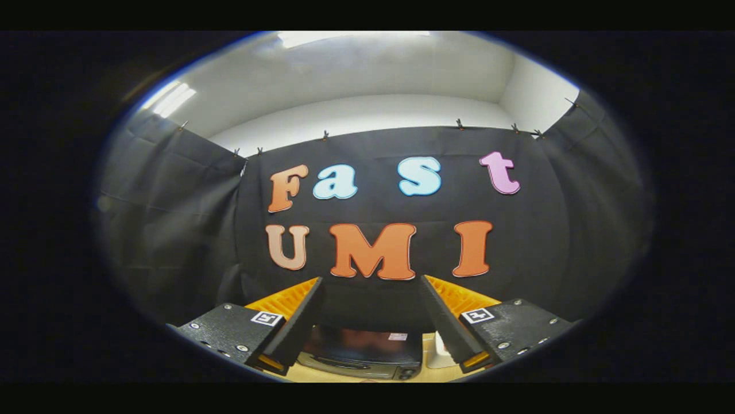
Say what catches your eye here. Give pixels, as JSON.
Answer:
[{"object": "toaster oven", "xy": [362, 353]}, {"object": "light tabletop", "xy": [428, 345]}]

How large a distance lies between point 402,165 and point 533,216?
29.59 inches

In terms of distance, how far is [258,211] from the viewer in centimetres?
106.1

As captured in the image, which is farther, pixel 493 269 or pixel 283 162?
pixel 283 162

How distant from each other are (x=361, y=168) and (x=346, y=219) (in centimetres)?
30.8

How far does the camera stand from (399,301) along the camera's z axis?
0.76 m

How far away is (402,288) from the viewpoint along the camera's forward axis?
0.77 metres

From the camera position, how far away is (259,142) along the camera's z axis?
207.6cm

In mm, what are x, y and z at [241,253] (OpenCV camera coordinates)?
(-877, 296, 1010)

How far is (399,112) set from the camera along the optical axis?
6.566ft

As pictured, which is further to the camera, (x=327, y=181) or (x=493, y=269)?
(x=327, y=181)

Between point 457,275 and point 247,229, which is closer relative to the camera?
point 457,275

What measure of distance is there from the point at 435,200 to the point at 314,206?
60.0cm

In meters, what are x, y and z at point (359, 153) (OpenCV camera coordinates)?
(-0.075, -0.375, 0.965)

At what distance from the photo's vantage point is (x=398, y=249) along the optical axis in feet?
2.63

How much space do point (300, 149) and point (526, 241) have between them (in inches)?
56.23

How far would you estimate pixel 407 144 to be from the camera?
91.7 centimetres

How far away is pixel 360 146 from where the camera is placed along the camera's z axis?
3.207 ft
